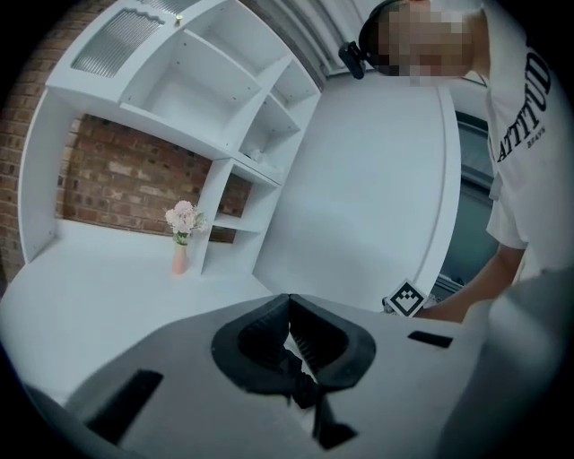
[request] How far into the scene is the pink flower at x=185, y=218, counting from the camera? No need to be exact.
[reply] 372 millimeters
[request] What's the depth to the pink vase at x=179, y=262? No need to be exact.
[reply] 449 millimeters
